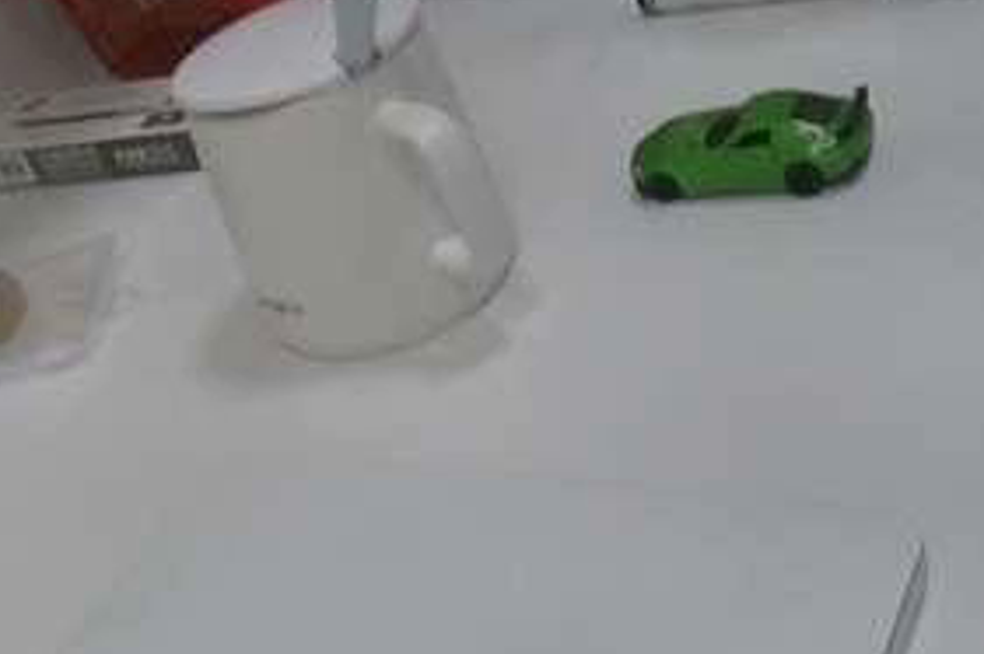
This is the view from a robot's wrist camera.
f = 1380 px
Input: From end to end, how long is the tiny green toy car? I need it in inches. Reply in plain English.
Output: The physical length of the tiny green toy car comes to roughly 3.2 inches.
